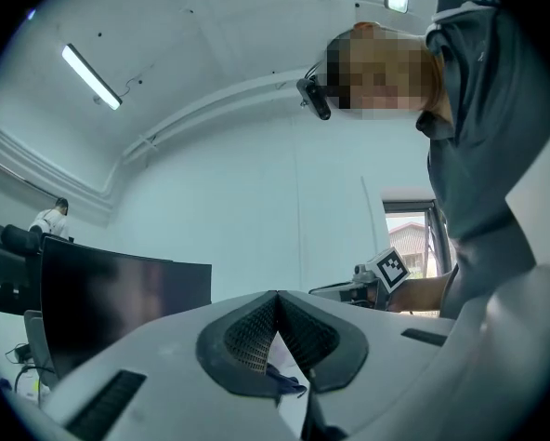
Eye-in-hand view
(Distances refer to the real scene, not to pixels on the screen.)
Operator: distance point [363, 169] and point [229, 184]
Roughly is fine.
Robot: Approximately 1.19m.
Operator: distance point [388, 129] and point [253, 243]
Roughly is fine.
Robot: Approximately 1.72m.
Operator: distance point [260, 176] and point [281, 258]
Roughly is fine.
Robot: Approximately 0.73m.
Operator: quick q: point [147, 225] farther from cam than point [281, 258]? True or false?
Robot: True.
Operator: Give the depth of point [260, 176] relative to the camera. Roughly is fine.
Robot: Somewhere near 1.22m.
Operator: Which of point [229, 184] and point [363, 169] is at the greater distance from the camera?
Robot: Point [229, 184] is further away.
Operator: Guess how far point [253, 243] is from the lens. Roughly is fine.
Robot: It's 1.03m away.
Operator: depth of point [388, 129]
Roughly is fine.
Robot: The depth is 1.06m.
